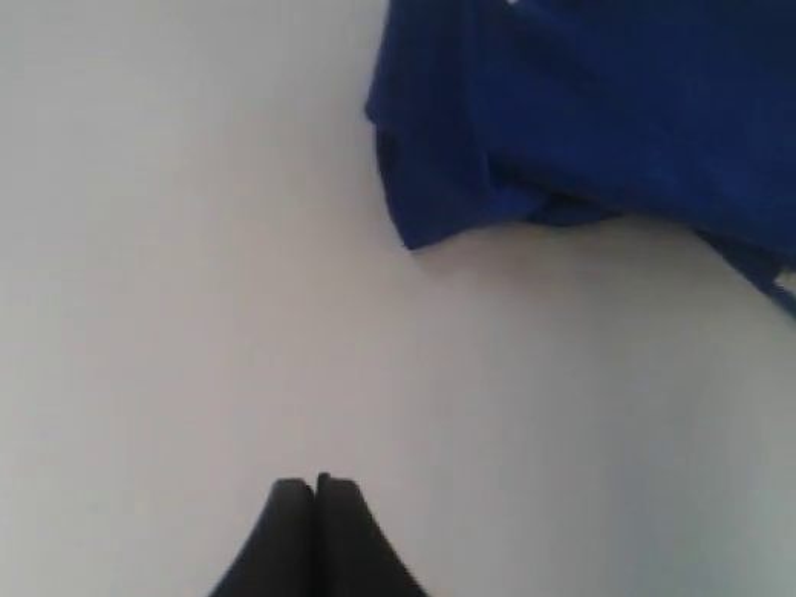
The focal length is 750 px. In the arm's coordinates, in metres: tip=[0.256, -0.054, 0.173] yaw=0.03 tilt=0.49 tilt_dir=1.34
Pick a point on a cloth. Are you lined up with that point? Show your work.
Cloth: pixel (536, 110)
Spot straight below the gripper: (249, 467)
Gap right in the picture ≈ 0.109 m
Gap up in the picture ≈ 0.137 m
Picture right, in the arm's axes = (cos(yaw), sin(yaw)) = (cos(0.03), sin(0.03)) = (1.000, 0.030)
Picture up, in the arm's axes = (-sin(yaw), cos(yaw)) = (-0.030, 1.000)
Move = gap right × picture right + gap up × picture up = 0.109 × (1.000, 0.030) + 0.137 × (-0.030, 1.000) = (0.105, 0.140) m
Goal = tip + move = (0.256, -0.054) + (0.105, 0.140) = (0.361, 0.086) m
Distance to move = √(0.105² + 0.140²) = 0.175 m
Lined up (within 0.02 m)? 0.175 ≥ 0.02, so no
